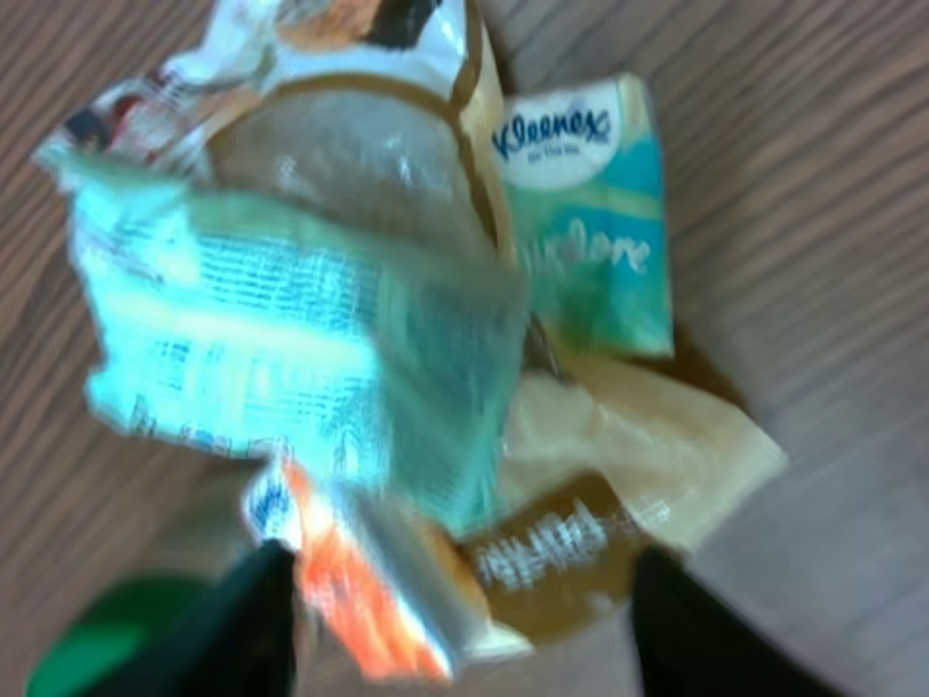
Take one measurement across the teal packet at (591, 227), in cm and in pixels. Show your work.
Real span ≈ 7.0 cm
Edge pixels: (566, 89), (615, 354)
Apparent span = sqrt((615 - 566)^2 + (354 - 89)^2) = 269 px
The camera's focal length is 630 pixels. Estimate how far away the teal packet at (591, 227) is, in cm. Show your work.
Depth = focal length * real span / apparent span = 630 * 7.0 / 269 = 16.4 cm
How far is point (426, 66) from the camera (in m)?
0.140
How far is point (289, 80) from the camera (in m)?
0.140
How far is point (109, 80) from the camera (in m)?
0.190
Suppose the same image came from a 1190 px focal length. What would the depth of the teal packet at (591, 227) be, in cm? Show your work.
Depth = focal length * real span / apparent span = 1190 * 7.0 / 269 = 31.0 cm
